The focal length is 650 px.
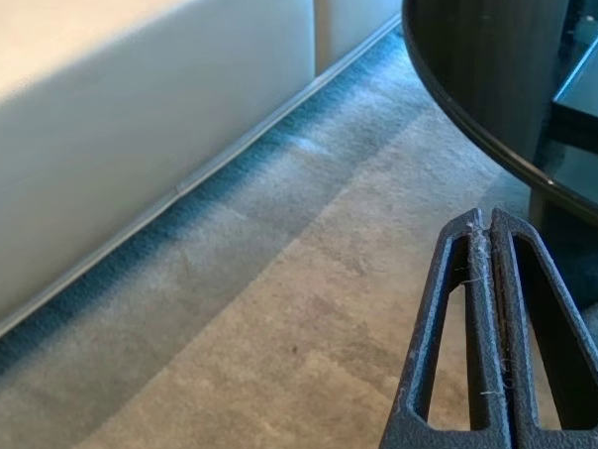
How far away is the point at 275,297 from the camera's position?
1.069 metres

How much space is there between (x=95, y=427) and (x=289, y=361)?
27.2cm

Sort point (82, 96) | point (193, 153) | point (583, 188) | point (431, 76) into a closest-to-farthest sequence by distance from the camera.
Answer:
point (583, 188)
point (431, 76)
point (82, 96)
point (193, 153)

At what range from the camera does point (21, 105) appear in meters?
0.792

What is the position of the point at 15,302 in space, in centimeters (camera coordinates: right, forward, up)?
(-35.4, 90.6, -10.3)

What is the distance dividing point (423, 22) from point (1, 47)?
482mm

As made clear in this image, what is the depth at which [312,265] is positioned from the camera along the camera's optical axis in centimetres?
111.1

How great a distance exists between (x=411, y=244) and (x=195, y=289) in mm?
366

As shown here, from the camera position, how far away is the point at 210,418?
0.919 metres

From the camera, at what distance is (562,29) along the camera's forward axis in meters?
0.763

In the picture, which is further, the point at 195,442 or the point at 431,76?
the point at 195,442

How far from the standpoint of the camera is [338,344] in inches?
38.82

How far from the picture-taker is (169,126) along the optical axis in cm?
100.0

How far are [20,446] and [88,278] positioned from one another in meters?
0.299

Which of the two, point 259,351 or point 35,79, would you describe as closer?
point 35,79

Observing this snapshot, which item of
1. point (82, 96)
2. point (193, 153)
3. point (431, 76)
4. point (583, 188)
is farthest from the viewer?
point (193, 153)

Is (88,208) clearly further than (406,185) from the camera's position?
No

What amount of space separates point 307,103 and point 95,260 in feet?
2.074

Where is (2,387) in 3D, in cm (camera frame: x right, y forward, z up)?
(-41.4, 100.6, -23.4)

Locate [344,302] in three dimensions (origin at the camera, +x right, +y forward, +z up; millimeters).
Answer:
(73, 1048, -128)

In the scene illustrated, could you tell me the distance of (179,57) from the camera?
0.958 m

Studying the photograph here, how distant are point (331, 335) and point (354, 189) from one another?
339mm

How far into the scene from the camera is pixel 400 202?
3.917 ft
